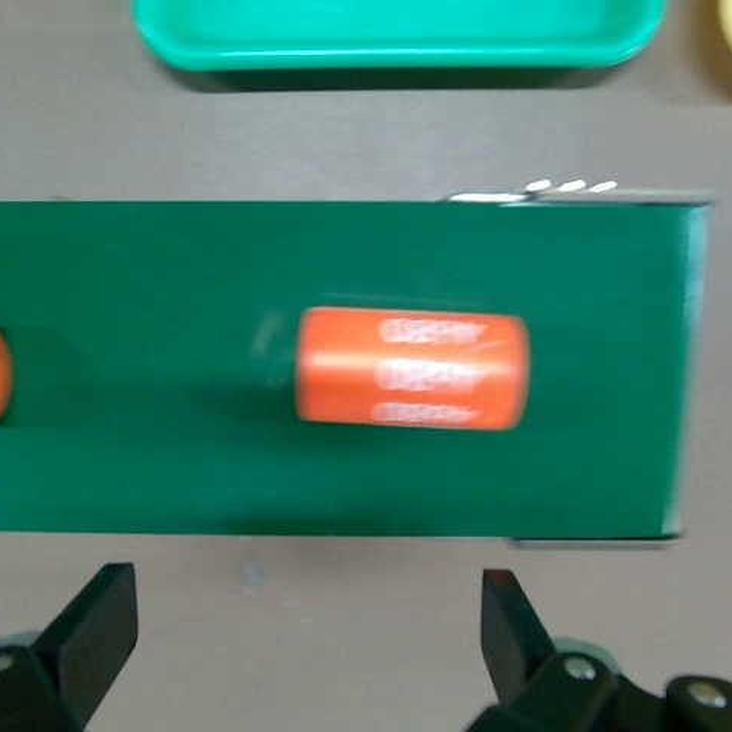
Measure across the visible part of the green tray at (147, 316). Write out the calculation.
Physical span ≈ 14.5 cm
Edges: (283, 203), (283, 532)
Span in pixels = 532 - 203 = 329 px
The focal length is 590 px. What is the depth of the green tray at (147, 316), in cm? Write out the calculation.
Distance from the camera = focal length × physical span / span in pixels = 590 × 14.5 / 329 = 26.0 cm
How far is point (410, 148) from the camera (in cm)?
31.1
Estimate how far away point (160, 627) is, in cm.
35.5
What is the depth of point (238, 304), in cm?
25.4
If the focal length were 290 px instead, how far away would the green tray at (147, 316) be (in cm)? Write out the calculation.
Distance from the camera = focal length × physical span / span in pixels = 290 × 14.5 / 329 = 12.8 cm
